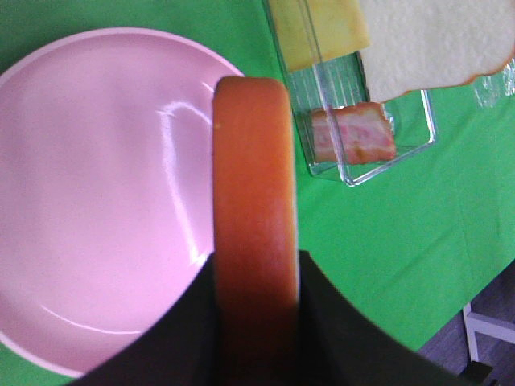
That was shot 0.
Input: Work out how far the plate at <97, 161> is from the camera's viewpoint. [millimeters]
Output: The camera is 244 mm from the plate at <97, 161>.
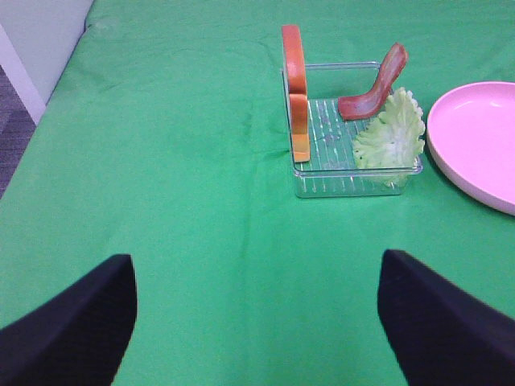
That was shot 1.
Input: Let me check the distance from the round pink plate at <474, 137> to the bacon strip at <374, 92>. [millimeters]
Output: About 133 mm.
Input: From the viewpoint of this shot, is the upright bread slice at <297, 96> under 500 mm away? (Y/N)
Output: Y
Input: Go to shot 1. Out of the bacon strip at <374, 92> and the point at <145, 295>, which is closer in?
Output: The point at <145, 295> is closer to the camera.
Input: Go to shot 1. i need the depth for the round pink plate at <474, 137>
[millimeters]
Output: It's roughly 488 mm from the lens.
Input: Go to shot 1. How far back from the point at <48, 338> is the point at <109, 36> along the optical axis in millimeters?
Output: Estimated 590 mm.
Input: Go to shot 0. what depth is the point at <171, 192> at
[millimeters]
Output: Around 271 mm.
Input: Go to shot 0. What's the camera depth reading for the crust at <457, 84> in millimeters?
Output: Around 341 mm.
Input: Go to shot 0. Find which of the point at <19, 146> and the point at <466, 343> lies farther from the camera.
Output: The point at <466, 343>, it's more distant.
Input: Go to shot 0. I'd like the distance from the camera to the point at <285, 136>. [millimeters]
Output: About 87 mm.
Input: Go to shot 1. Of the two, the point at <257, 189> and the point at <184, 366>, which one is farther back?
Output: It would be the point at <257, 189>.
